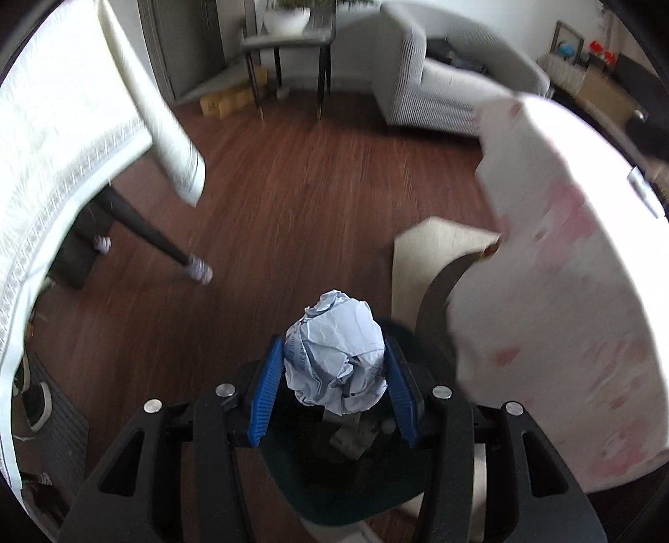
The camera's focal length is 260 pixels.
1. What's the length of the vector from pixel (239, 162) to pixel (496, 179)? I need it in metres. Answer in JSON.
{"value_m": 0.963}
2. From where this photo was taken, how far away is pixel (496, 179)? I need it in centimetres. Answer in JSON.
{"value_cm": 18.1}
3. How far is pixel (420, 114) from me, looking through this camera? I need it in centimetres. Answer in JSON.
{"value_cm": 81.7}
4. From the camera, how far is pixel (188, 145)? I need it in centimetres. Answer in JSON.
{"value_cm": 32.4}
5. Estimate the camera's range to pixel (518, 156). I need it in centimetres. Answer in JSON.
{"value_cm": 14.9}
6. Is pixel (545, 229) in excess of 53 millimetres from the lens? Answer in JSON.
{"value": true}
